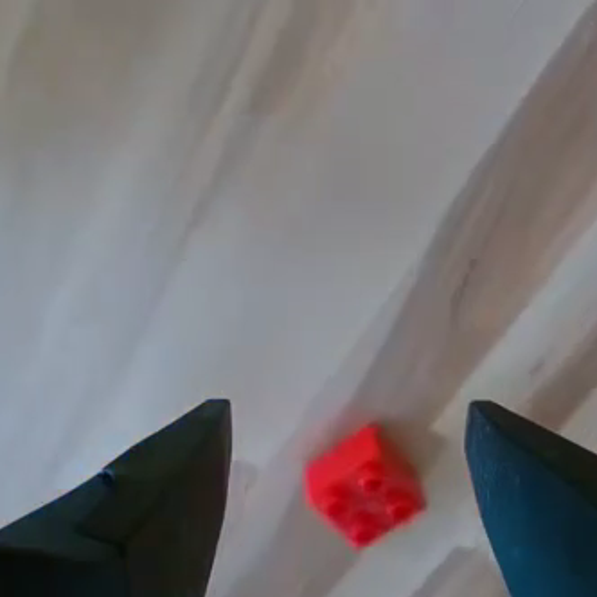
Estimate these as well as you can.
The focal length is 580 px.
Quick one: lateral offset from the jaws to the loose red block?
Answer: 0.4 in to the right
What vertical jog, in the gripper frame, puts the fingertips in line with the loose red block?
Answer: 2.5 in down
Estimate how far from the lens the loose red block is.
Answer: 7.9 in
